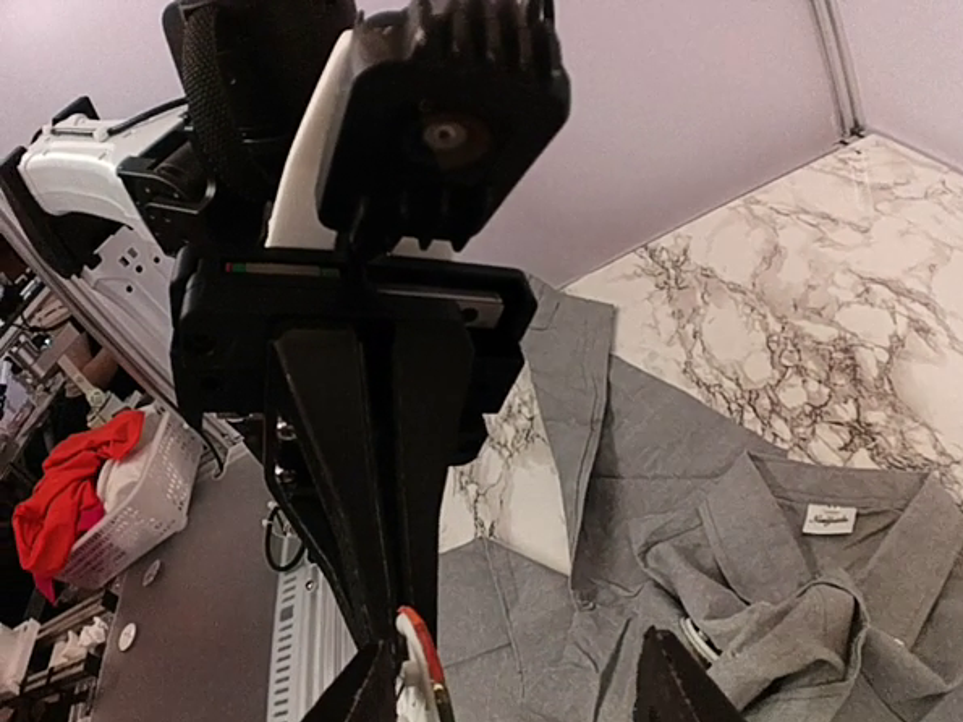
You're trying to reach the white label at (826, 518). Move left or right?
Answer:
right
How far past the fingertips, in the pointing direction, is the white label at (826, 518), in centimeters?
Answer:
17.1
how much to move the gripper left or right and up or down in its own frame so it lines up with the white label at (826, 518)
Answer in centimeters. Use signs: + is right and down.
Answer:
(19.8, 11.8)
